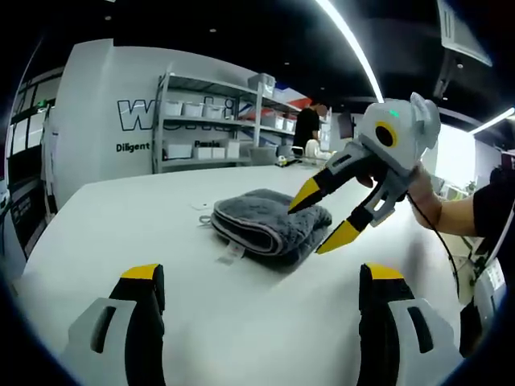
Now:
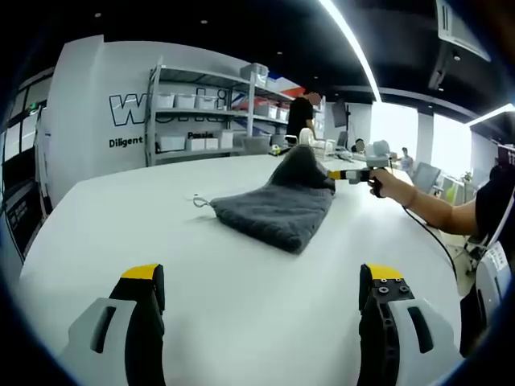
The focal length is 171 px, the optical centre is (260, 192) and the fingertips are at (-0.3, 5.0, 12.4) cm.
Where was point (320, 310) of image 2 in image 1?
[319, 313]
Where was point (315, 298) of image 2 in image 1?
[314, 302]
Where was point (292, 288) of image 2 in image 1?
[291, 293]
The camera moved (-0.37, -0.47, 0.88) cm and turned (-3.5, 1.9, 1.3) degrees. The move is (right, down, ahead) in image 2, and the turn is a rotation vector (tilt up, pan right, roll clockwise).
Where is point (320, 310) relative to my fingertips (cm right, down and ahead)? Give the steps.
Match in image 1: (319, 313)
Lens distortion: significant, but it mostly cancels in the depth
Corrected for the turn = (319, 313) rotated by (3.5, -1.9, -1.3) degrees = (313, 296)
Shift in y = 296 − 310 = -14 px
Pixels from centre = 296 − 192 = 104 px
Depth = (focal length × move down − pixels from centre × move ahead) / shift = (171 × (-0.47) − 104 × 0.88) / (-14) = (-80.37 − 91.52) / (-14) = -171.89 / (-14) = 12.3 cm
Right of the camera ≈ 5.5 cm
Down from the camera ≈ 10.9 cm
From the fingertips = (right, down, depth) − fingertips = (5.5, 10.9, 12.3) − (-0.3, 5.0, 12.4) = (5.8, 5.9, -0.1) cm
Would closing now pinch that exact spot? no
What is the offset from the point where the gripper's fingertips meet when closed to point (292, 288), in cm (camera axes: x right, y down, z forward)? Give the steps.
Match in image 1: (291, 293)
Lens distortion: too large to triangulate
Depth by eye ≈ 16.2 cm
Right of the camera ≈ 3.5 cm
Down from the camera ≈ 10.4 cm
From the fingertips = (right, down, depth) − fingertips = (3.5, 10.4, 16.2) − (-0.3, 5.0, 12.4) = (3.8, 5.4, 3.8) cm
Would closing now pinch that exact spot? no
